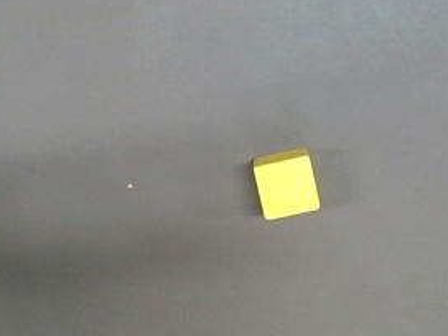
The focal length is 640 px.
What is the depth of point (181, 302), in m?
0.621
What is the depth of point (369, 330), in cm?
61.7
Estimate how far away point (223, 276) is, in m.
0.615
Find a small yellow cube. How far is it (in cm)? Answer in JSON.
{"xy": [285, 185], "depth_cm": 55.2}
